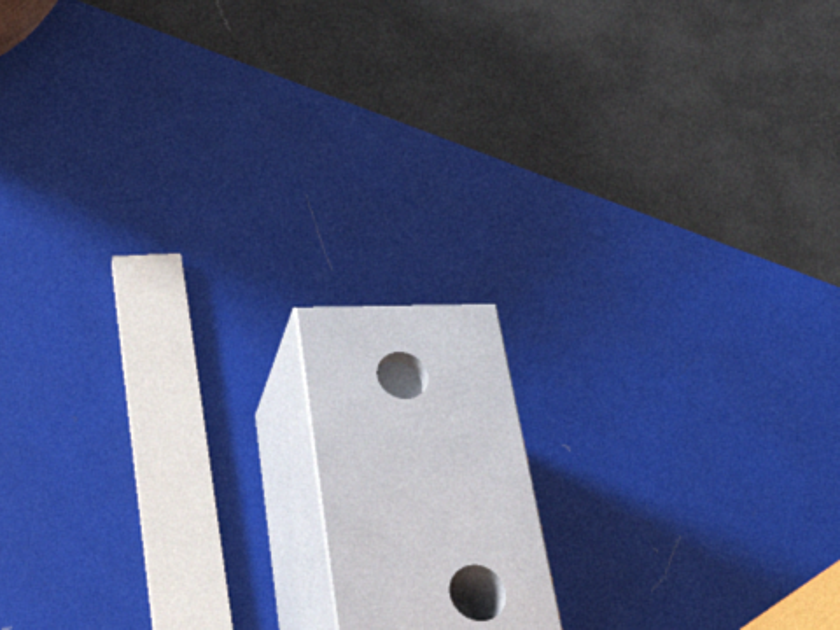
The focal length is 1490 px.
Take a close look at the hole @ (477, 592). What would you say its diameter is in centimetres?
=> 1
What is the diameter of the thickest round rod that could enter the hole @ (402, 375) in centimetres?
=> 1
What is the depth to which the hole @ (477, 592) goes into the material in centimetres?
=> 2
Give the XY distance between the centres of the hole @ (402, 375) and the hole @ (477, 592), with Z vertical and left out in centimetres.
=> 5
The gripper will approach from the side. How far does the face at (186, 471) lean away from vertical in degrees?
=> 90
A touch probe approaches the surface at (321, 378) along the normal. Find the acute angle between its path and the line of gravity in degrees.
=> 0
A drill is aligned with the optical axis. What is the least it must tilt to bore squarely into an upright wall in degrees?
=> 57
